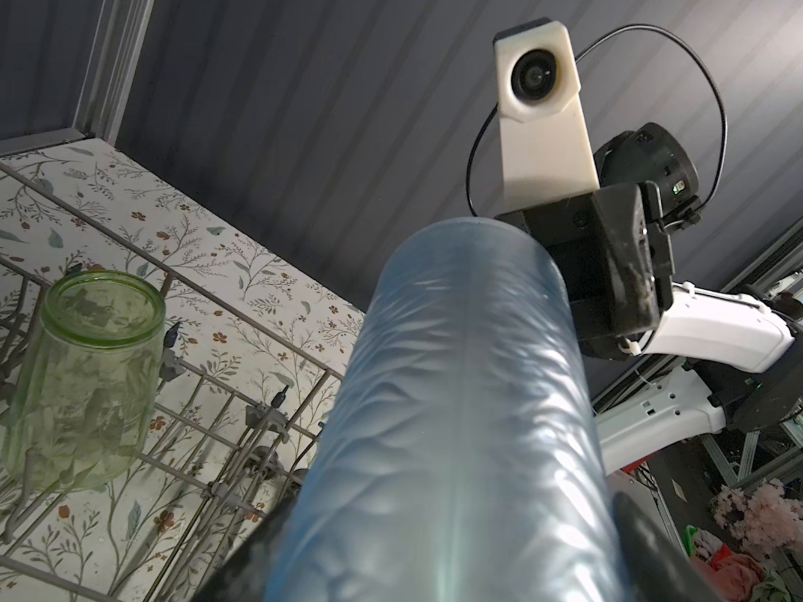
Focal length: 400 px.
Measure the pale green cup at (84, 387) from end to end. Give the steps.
True size: about 15.2 cm
Endpoints: (58, 490), (115, 270)
Apparent size = sqrt((115 - 58)^2 + (490 - 270)^2) = 227 px
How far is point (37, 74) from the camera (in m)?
0.51
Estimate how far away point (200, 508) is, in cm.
36.2
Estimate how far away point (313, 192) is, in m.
0.68
